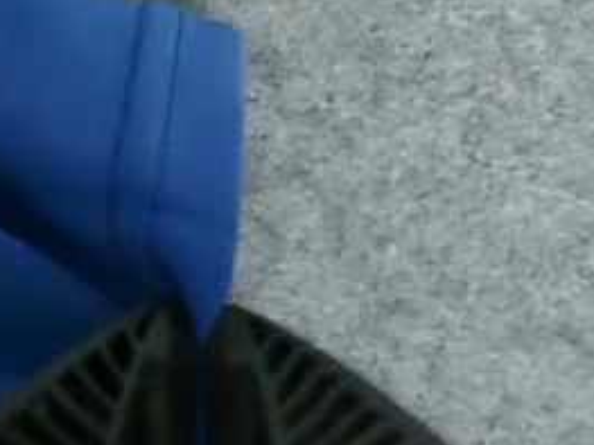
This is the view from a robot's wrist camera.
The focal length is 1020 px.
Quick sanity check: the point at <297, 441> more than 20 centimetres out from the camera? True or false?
False.
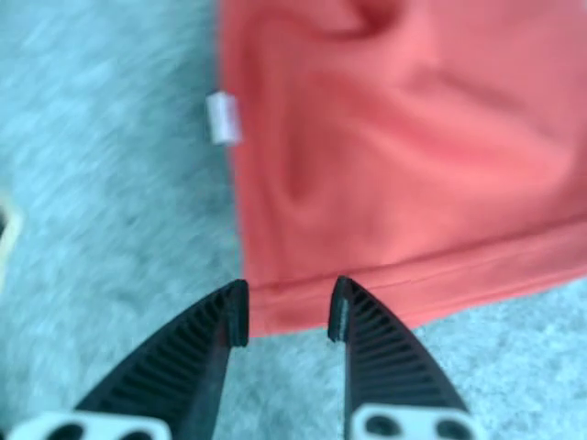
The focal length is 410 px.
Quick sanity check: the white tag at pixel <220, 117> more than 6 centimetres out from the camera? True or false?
True.
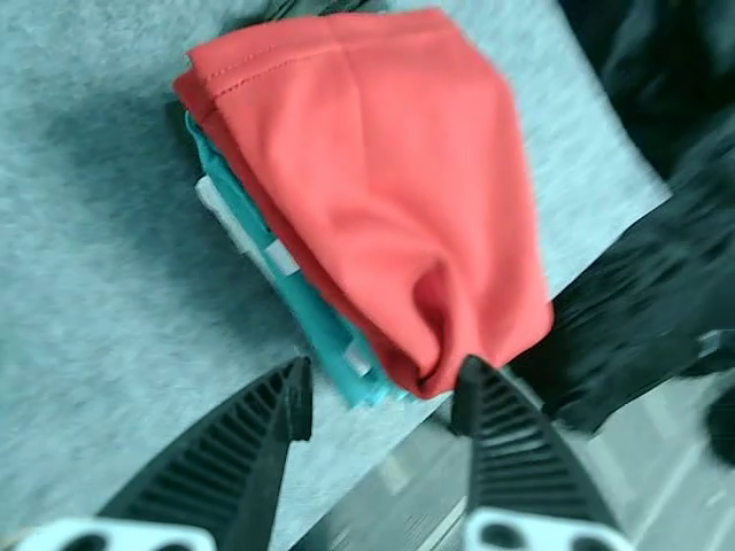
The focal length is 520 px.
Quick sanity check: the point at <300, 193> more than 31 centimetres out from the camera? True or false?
False.
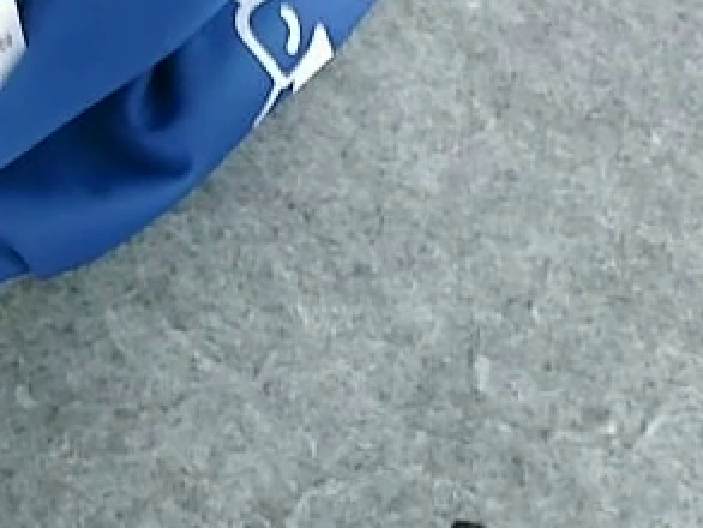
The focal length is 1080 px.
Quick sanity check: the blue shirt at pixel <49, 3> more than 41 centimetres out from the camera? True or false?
False.
